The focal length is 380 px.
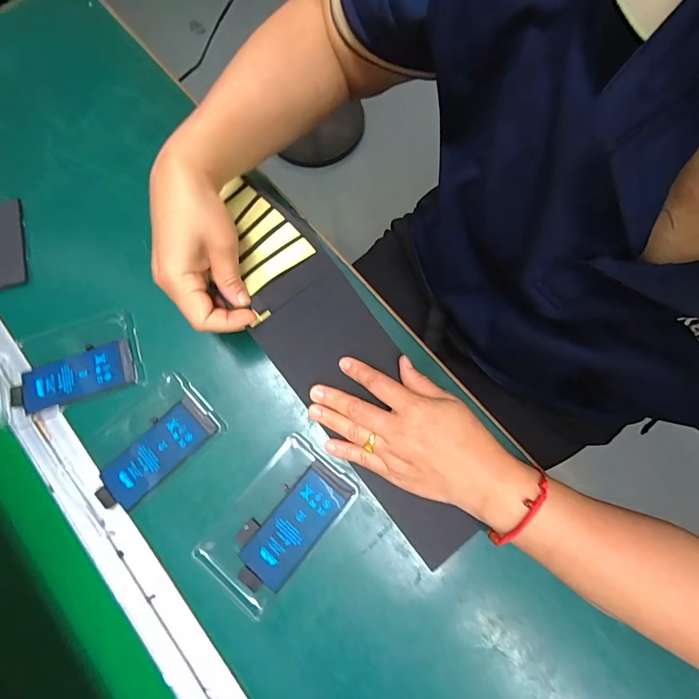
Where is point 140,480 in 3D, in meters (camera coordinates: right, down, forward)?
(-0.181, 0.114, 0.327)

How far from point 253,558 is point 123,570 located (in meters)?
0.117

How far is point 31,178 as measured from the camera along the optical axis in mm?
413

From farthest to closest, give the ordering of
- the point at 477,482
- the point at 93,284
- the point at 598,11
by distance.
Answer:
the point at 93,284 → the point at 477,482 → the point at 598,11

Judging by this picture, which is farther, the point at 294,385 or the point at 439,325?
the point at 439,325

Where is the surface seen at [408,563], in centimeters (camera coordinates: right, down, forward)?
(4.9, 17.7, 31.2)

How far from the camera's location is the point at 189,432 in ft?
1.098

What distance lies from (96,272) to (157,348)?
0.103 meters

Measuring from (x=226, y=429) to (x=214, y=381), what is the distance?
0.155ft

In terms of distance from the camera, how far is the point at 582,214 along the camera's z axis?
217mm

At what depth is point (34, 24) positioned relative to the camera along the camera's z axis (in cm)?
47.1

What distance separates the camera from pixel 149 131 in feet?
1.387

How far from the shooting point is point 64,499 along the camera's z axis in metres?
0.336

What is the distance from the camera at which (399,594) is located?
12.11 inches

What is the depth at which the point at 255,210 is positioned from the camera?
370 mm

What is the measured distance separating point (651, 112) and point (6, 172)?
0.580 m

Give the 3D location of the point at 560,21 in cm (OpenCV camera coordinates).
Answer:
(9.9, -15.4, 17.6)

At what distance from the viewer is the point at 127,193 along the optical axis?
406 mm

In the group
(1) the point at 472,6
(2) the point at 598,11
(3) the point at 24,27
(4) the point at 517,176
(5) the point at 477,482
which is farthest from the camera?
(3) the point at 24,27

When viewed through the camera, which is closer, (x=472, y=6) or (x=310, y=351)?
(x=472, y=6)

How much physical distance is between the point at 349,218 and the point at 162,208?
903mm

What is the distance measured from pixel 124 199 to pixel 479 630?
526 mm

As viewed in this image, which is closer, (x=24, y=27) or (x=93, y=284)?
(x=93, y=284)
